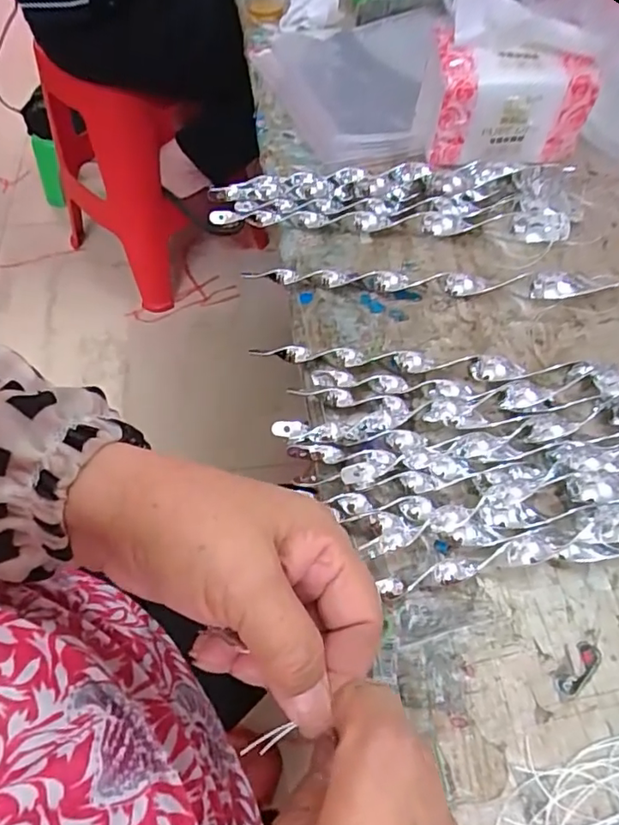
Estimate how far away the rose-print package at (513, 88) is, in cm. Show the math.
Edges: (440, 94), (598, 94)
Actual span ≈ 14.7 cm
Apparent span = 598 - 440 = 158 px
Focal length ≈ 550 px
Distance from the camera = focal length · actual span / apparent span = 550 · 14.7 / 158 = 51.2 cm
